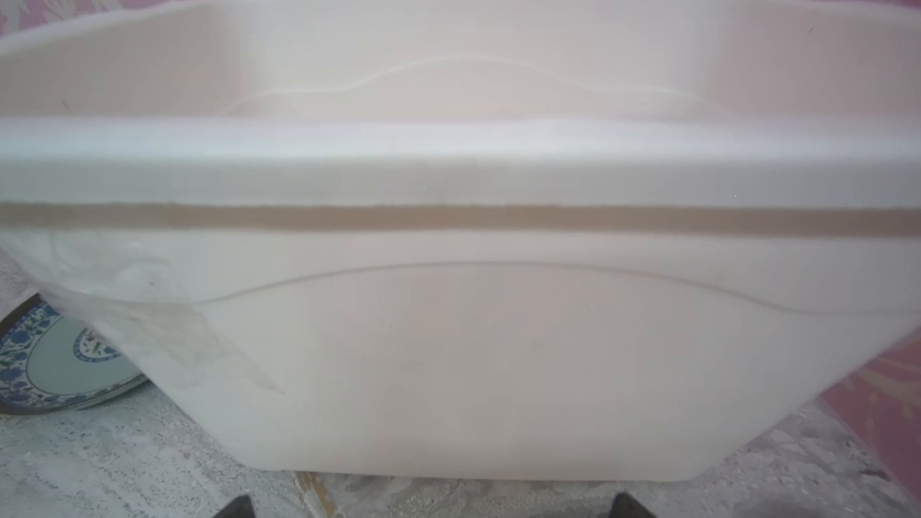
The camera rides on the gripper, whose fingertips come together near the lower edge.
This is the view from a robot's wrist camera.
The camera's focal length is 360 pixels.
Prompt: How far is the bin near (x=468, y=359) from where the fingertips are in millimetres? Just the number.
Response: 42

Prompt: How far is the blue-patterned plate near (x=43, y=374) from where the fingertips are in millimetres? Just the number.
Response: 304

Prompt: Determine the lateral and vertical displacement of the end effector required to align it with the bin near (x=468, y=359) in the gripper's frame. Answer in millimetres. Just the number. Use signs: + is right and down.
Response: 13, -25

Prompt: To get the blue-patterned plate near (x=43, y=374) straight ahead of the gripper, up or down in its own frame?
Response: down

